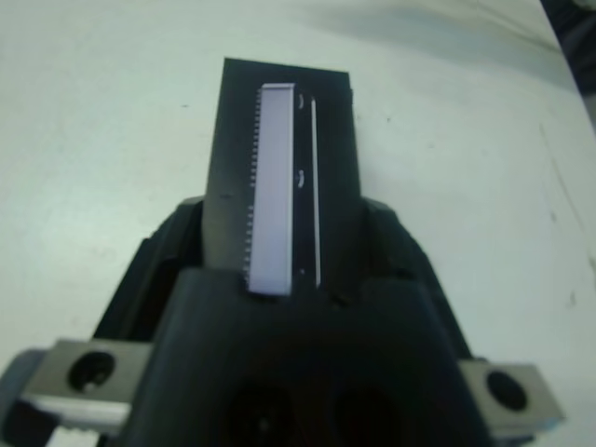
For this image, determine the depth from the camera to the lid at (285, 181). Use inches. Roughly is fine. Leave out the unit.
4
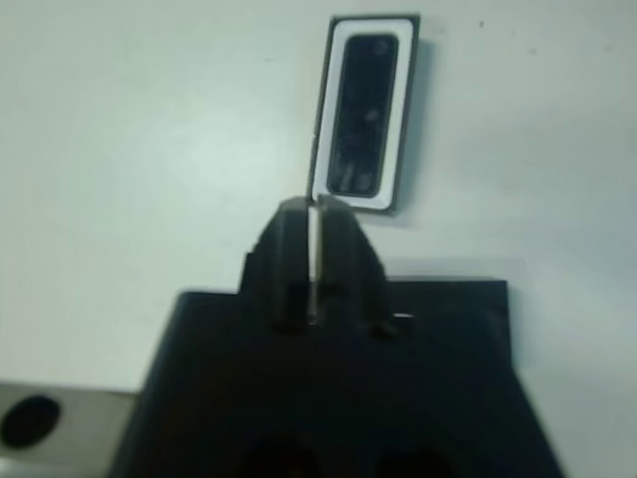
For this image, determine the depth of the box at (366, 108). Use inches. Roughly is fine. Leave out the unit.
7
